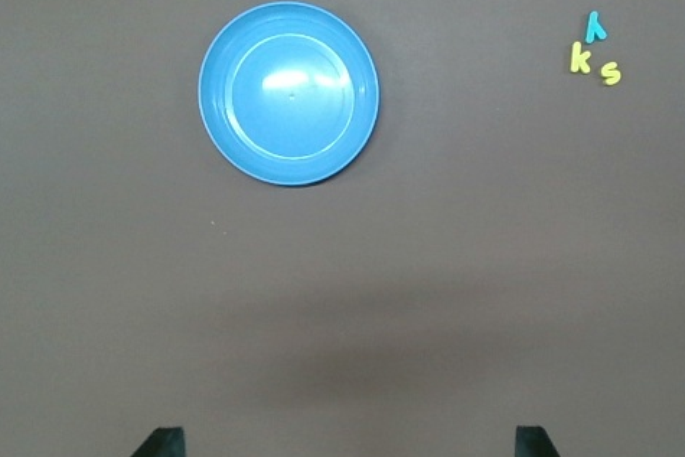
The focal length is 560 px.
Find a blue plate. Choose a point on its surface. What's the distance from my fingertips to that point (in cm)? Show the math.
Where the fingertips would meet: pixel (352, 438), depth ~ 16.4 cm
Blue plate: pixel (289, 91), depth ~ 62.8 cm
Forward = object depth - fingertip depth = 62.8 - 16.4 = 46.4 cm
Right of the fingertips ~ -10.1 cm
Down from the fingertips ~ -21.4 cm
Straight-line distance = sqrt(forward**2 + right**2 + down**2) = sqrt(46.4**2 + (-10.1)**2 + (-21.4)**2) = 52.1 cm
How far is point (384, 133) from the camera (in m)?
0.64
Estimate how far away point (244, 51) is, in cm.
61.8
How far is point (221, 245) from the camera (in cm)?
66.0
